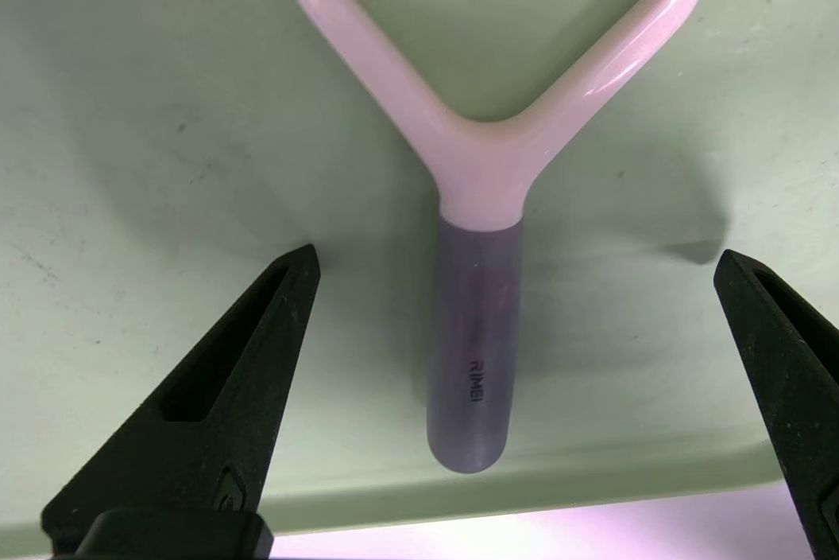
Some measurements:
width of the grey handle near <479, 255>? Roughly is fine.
roughly 2 cm

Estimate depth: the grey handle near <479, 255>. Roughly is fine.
roughly 11 cm

